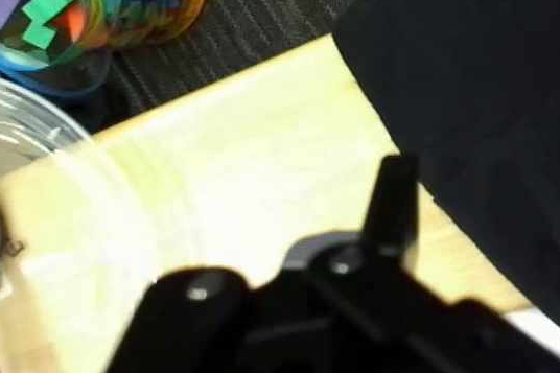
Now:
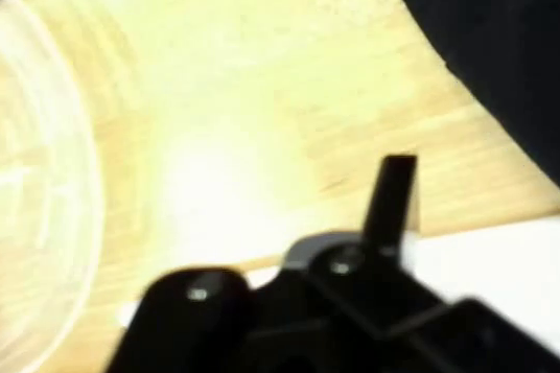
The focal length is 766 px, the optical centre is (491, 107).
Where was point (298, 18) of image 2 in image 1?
[319, 158]
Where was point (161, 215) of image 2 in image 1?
hidden
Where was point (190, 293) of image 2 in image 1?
on the gripper
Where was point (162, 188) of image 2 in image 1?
hidden
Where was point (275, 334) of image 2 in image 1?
on the gripper
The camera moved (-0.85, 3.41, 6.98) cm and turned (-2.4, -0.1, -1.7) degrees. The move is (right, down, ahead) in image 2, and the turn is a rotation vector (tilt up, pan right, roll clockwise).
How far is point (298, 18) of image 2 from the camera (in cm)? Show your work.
Same point in image 1: (319, 158)
Lens distortion: small
With the camera's turn undone = (319, 158) rotated by (2.4, 0.1, 1.7) degrees = (320, 121)
Disparity in y = 121 − 18 = 103 px
Pixels from centre = 121 − 107 = 14 px
Depth = (focal length × move down − pixels from centre × move ahead) / disparity = (766 × 3.41 − 14 × 6.98) / 103 = (2612.06 − 97.72) / 103 = 2514.34 / 103 = 24.4 cm
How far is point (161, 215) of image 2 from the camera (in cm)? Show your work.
Same point in image 1: hidden, so can't triangulate
Estimated depth ≈ 27.4 cm
